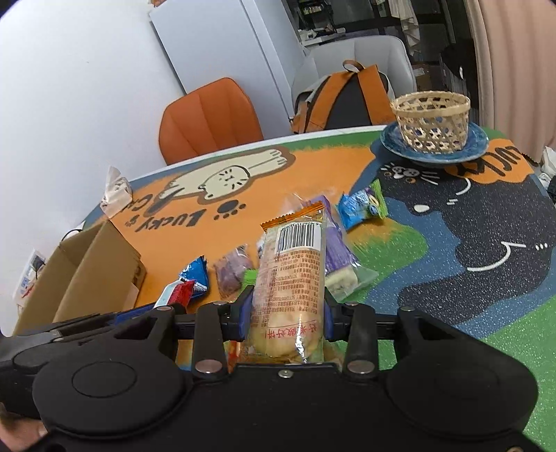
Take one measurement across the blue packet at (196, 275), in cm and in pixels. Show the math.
Actual size ≈ 3.6 cm
Edges: (189, 263), (207, 292)
Size in pixels = sqrt((207 - 189)^2 + (292 - 263)^2) = 34 px
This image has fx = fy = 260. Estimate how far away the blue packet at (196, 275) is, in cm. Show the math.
Depth = focal length * actual size / size in pixels = 260 * 3.6 / 34 = 27.5 cm
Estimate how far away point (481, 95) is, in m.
1.00
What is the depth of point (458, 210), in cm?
23.5
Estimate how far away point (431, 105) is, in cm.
32.3
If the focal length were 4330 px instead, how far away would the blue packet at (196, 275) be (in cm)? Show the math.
Depth = focal length * actual size / size in pixels = 4330 * 3.6 / 34 = 458.5 cm
